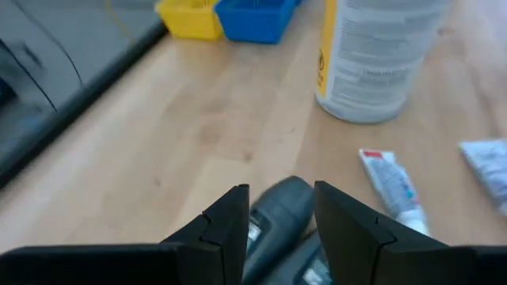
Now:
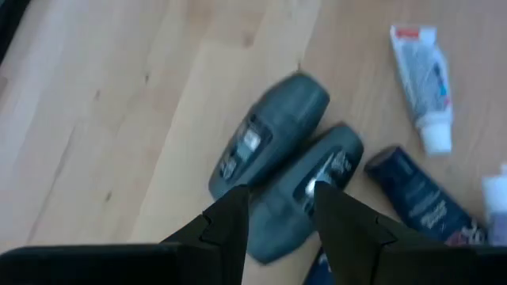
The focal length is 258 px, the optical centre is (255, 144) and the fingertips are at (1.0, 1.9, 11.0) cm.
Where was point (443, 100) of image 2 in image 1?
[411, 201]
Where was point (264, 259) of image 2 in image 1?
out of view
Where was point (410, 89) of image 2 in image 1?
[383, 193]
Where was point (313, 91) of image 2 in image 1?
[304, 190]
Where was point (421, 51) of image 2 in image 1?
[385, 165]
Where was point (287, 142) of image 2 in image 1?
[285, 232]
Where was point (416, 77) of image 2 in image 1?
[386, 184]
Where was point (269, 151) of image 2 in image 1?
[270, 239]
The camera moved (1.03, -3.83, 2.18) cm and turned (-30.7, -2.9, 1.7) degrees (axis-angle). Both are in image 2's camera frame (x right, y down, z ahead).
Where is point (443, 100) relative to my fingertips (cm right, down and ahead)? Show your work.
Same point in image 1: (411, 201)
Lens distortion: small
Corrected for the turn = (411, 201) rotated by (30.7, 2.9, -1.7) degrees = (435, 53)
Parallax in y = 53 - 100 = -47 px
Pixels from centre = 53 - 144 = -91 px
Depth = (focal length * move down - pixels from centre * move ahead) / parallax = (258 * (-3.83) - (-91) * 2.18) / (-47) = (-988.14 - (-198.38)) / (-47) = -789.76 / (-47) = 16.8 cm
Right of the camera ≈ 12.4 cm
Down from the camera ≈ -3.0 cm
Offset = (right, down, depth) - fingertips = (12.4, -3.0, 16.8) - (1.0, 1.9, 11.0) = (11.4, -4.9, 5.8) cm
Between the fingers? no
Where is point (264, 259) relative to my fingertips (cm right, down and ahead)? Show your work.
Same point in image 1: out of view, so can't triangulate
Estimated depth ≈ 15.0 cm
Right of the camera = (x - centre x) * depth / focal length = (264 - 255) * 15.0 / 258 = 0.5 cm
Down from the camera = (y - centre y) * depth / focal length = (259 - 144) * 15.0 / 258 = 6.7 cm
Offset = (right, down, depth) - fingertips = (0.5, 6.7, 15.0) - (1.0, 1.9, 11.0) = (-0.5, 4.8, 4.0) cm
Between the fingers? no
